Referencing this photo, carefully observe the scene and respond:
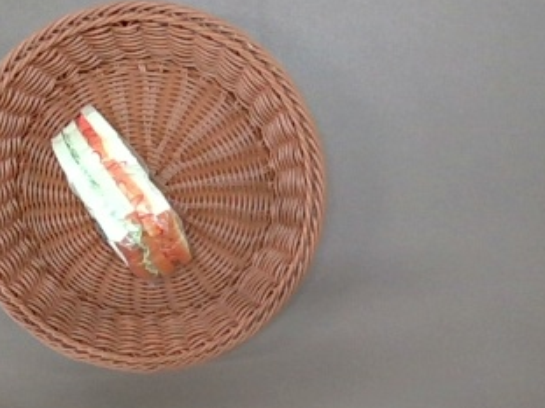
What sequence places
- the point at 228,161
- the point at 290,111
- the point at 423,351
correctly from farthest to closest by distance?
the point at 423,351, the point at 228,161, the point at 290,111

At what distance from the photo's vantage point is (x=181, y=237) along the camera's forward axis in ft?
1.643

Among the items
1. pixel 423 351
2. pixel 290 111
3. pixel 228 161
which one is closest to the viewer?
pixel 290 111

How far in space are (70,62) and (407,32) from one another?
280 millimetres

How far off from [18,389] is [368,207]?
0.360 metres

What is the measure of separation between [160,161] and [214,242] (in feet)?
0.272

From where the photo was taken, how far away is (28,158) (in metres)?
0.570

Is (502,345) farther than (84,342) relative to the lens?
Yes

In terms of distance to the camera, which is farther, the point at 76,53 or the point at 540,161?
the point at 540,161

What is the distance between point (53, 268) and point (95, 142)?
0.139 m

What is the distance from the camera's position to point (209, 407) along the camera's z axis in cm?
61.4

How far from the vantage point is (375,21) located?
0.593 meters

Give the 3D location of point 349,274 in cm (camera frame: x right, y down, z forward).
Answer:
(6.8, 6.4, 61.2)

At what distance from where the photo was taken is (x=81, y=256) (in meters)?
0.580

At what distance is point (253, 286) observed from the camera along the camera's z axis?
0.574 m

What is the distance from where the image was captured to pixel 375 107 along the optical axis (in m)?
0.600

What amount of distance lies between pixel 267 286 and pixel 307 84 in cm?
17.5

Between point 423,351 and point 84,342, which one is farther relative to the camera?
point 423,351

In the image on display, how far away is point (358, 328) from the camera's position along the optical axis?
61.7 cm

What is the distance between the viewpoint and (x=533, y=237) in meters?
0.620

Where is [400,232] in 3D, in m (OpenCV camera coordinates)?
(0.112, 0.026, 0.611)

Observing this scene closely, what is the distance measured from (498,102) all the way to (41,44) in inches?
14.97

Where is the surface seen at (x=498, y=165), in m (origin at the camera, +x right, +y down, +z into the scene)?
(0.195, -0.032, 0.612)
